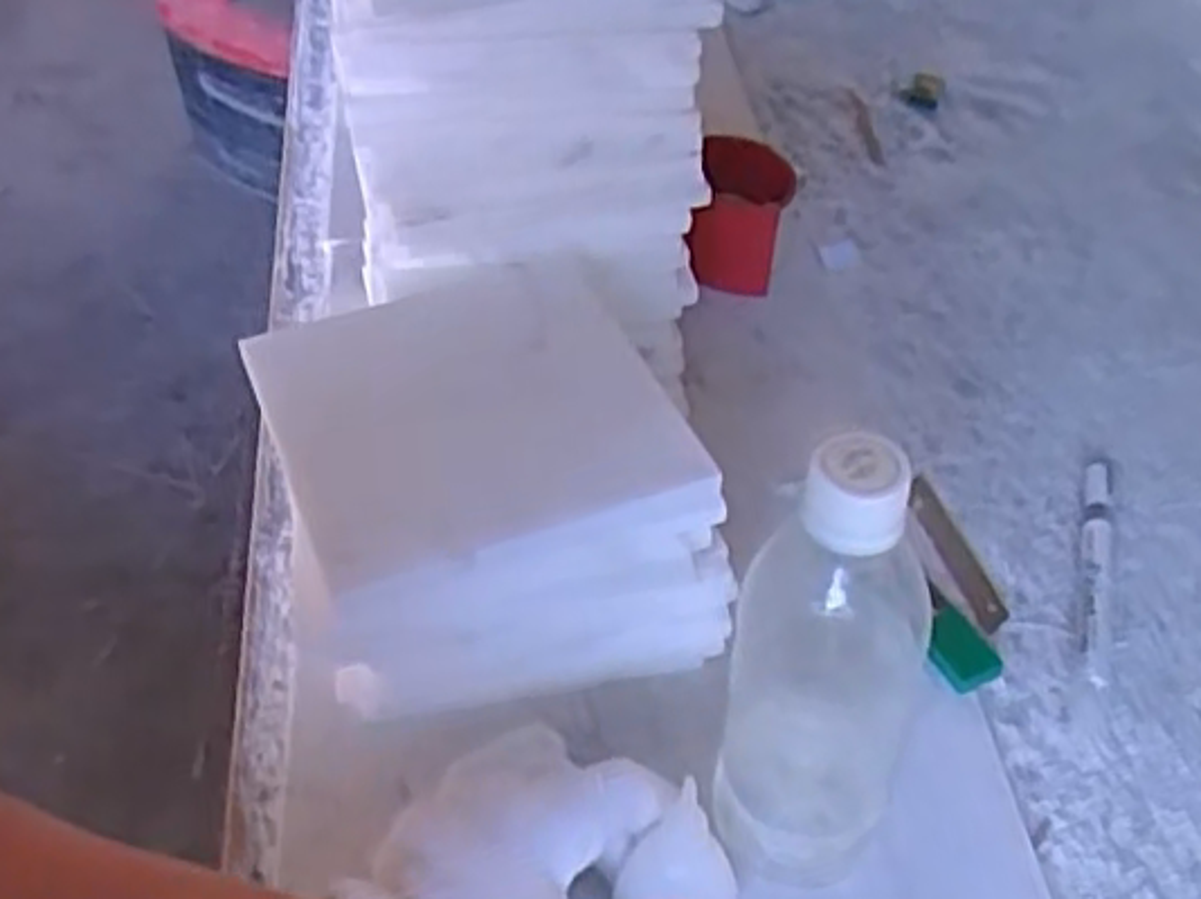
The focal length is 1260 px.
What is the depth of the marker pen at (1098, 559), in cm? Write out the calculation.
Edge pixels: (1097, 460), (1095, 687)
Real span across the line of sight ≈ 11.2 cm
Span in pixels = √((1097 - 1095)² + (687 - 460)²) = 227 px
Distance = focal length · real span / span in pixels = 1260 · 11.2 / 227 = 62.2 cm
